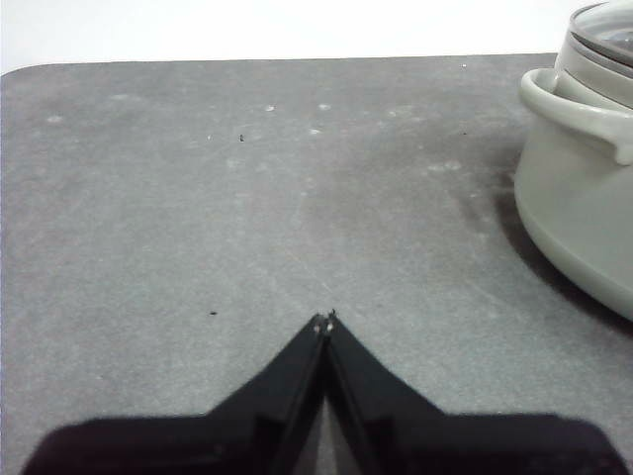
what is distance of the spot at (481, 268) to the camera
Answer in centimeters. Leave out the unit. 30.3
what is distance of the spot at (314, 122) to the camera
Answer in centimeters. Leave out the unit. 49.2
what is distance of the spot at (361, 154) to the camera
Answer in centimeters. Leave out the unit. 43.3
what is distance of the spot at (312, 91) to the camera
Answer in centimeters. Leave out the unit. 57.0
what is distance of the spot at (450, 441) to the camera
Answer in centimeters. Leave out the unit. 5.3
